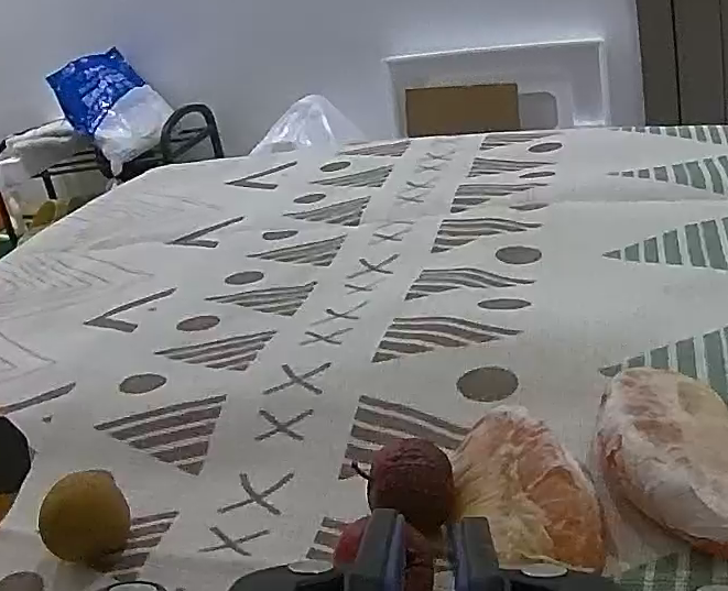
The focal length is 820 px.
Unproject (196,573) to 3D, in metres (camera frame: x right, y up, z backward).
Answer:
(-0.048, -0.077, -0.216)

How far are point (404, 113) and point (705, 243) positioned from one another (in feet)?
4.862

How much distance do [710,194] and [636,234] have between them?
0.054 metres

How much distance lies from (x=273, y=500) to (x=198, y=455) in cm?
3.7

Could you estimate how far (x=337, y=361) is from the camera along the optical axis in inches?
11.12

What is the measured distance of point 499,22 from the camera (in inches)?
64.67

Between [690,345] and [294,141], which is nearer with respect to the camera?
[690,345]

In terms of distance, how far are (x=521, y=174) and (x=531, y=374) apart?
194 millimetres

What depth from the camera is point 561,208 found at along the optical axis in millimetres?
371

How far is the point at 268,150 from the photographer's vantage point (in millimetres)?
1712

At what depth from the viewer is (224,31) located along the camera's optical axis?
1865mm

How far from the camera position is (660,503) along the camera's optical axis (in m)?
0.184

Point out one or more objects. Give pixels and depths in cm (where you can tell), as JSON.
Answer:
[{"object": "small red fruit", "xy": [419, 570]}, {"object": "tablecloth", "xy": [522, 226], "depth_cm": 36.1}]

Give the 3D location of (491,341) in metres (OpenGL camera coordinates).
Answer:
(0.043, -0.016, -0.276)

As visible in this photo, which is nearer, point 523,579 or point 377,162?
point 523,579

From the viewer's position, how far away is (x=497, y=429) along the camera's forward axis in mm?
219

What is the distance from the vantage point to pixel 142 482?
25.9 centimetres

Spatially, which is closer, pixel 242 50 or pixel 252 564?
pixel 252 564
